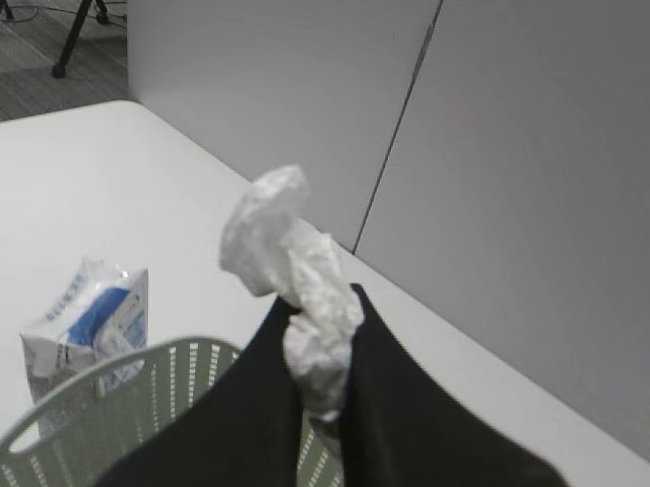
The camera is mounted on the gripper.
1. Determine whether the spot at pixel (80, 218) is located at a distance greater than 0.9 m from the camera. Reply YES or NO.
NO.
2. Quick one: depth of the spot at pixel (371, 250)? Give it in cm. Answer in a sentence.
Looking through the camera, the spot at pixel (371, 250) is about 50.0 cm away.
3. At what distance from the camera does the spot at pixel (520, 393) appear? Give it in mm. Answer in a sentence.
The depth of the spot at pixel (520, 393) is 400 mm.
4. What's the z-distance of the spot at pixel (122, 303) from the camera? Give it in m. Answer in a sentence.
Seen from the camera, the spot at pixel (122, 303) lies at a depth of 0.268 m.
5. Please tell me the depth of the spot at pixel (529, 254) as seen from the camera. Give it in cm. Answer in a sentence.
From where the picture was taken, the spot at pixel (529, 254) is about 40.2 cm away.
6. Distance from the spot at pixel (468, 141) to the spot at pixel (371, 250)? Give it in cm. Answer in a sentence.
As the crow flies, the spot at pixel (371, 250) to the spot at pixel (468, 141) is 15.0 cm.
